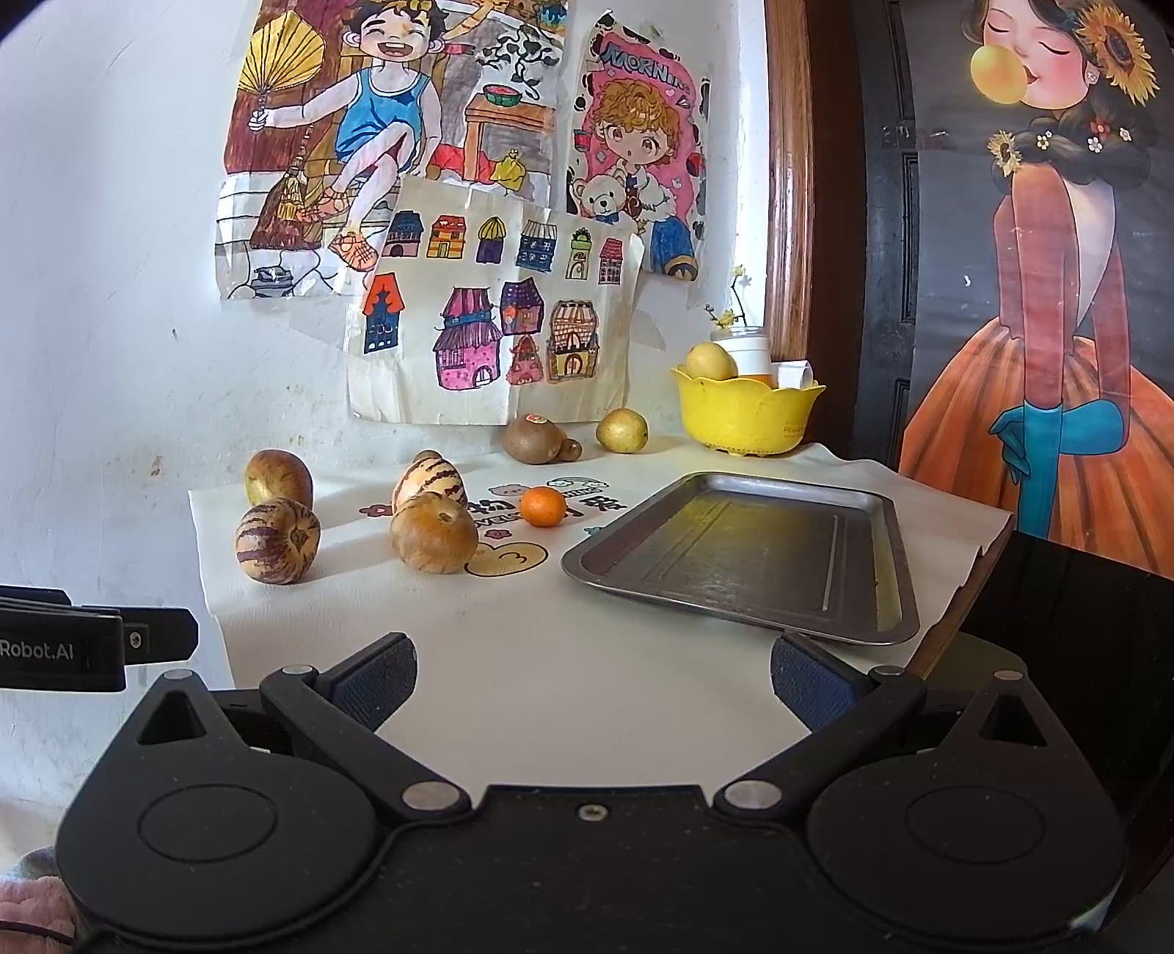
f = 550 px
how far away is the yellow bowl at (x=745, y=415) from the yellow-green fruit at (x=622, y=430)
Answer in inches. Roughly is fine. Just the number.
6
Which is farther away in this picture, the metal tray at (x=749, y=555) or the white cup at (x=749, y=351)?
white cup
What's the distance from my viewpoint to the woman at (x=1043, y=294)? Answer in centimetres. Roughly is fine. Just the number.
61
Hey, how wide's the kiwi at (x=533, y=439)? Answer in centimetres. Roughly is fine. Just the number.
6
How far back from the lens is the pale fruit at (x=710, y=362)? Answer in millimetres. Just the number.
636
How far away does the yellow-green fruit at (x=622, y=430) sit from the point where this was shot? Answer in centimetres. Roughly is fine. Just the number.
65
